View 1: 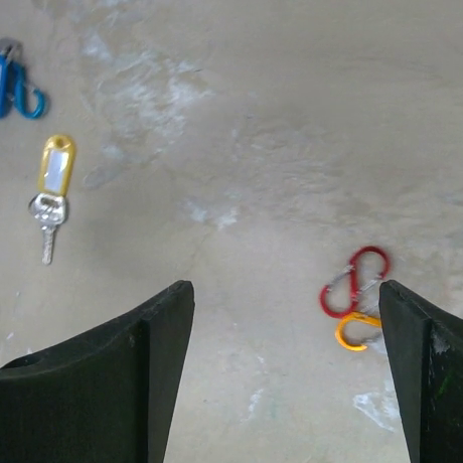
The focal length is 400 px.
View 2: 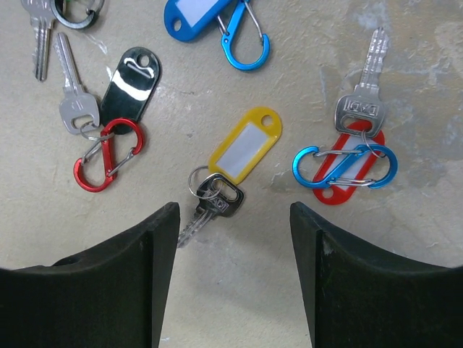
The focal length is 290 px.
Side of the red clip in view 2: left.
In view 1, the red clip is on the right.
